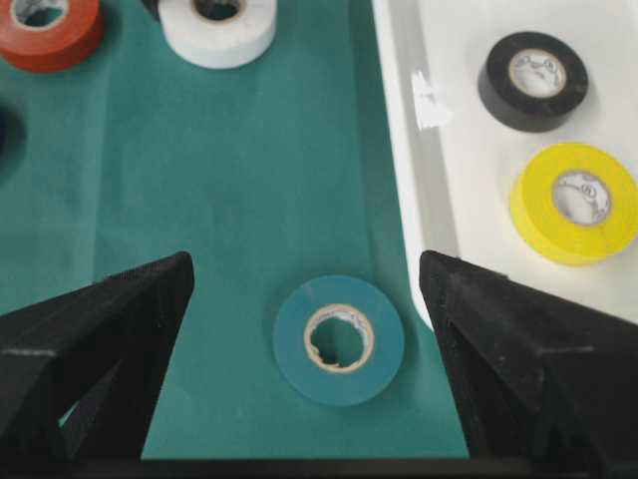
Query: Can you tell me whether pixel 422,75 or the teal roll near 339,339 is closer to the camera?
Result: the teal roll near 339,339
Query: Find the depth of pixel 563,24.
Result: 45.1cm
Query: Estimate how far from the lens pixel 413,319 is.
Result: 36.6cm
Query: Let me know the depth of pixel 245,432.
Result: 34.0cm
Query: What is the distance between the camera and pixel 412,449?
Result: 34.2cm
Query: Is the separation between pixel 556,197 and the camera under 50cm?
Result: yes
